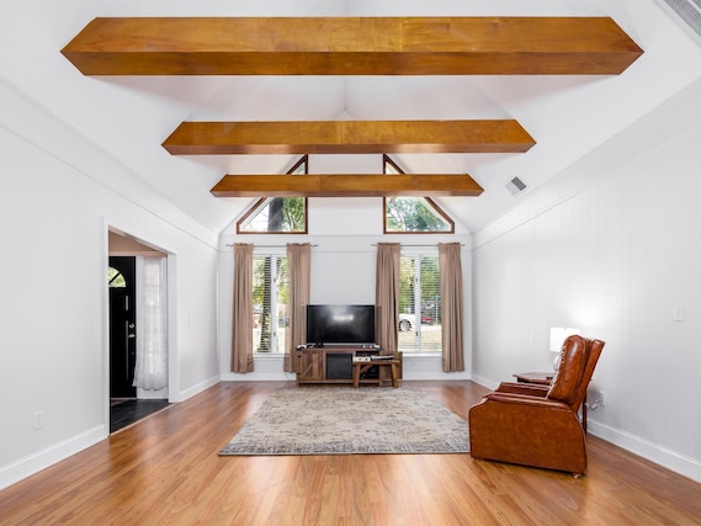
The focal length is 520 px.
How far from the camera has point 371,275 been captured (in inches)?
357

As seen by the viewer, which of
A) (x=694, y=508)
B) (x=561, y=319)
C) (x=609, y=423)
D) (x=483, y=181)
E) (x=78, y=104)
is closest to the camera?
(x=694, y=508)

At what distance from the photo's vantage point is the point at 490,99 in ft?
17.1

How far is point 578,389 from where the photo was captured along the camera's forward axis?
12.0ft

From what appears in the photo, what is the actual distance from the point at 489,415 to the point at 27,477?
319cm

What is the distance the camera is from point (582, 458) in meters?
3.47

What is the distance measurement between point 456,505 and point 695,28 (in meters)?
2.92

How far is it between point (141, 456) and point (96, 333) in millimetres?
1188

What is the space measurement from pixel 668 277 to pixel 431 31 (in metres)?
2.41

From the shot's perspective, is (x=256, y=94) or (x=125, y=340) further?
(x=125, y=340)

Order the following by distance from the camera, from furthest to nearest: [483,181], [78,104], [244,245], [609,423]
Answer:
[244,245]
[483,181]
[609,423]
[78,104]

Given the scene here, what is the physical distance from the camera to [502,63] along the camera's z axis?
3522 mm

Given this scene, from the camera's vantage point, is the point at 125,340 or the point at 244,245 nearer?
the point at 125,340

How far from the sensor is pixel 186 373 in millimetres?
7092

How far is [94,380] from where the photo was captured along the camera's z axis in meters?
4.49

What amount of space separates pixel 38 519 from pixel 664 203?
14.6 feet

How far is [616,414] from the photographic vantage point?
4392mm

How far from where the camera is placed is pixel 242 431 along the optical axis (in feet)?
15.9

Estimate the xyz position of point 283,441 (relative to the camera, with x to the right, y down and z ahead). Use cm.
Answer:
(-57, 152, 444)

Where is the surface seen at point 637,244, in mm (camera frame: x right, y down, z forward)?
(2268, -146, 4142)

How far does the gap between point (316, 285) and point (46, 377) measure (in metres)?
5.54

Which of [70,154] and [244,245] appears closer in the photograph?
[70,154]

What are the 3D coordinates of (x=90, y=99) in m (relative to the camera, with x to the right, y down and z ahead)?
(-1.95, -1.23, 3.91)
